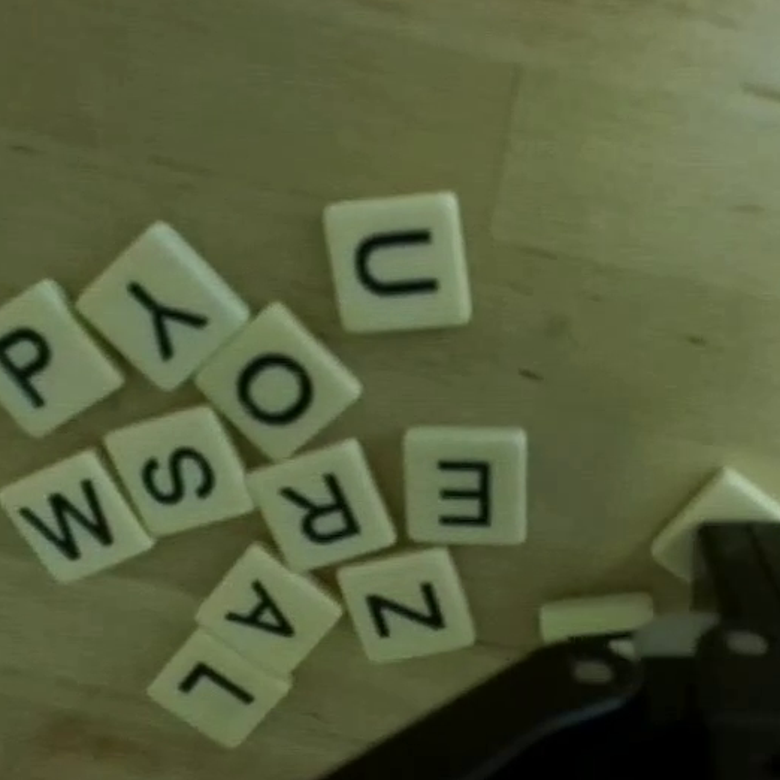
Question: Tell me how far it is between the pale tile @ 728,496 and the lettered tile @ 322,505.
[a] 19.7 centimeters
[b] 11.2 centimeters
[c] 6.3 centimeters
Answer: c

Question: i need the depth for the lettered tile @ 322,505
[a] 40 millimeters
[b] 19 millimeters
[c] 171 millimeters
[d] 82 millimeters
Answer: c

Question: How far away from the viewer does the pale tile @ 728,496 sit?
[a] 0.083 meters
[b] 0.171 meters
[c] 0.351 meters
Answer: b

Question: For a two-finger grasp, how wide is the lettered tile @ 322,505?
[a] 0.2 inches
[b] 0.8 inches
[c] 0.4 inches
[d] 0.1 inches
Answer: b

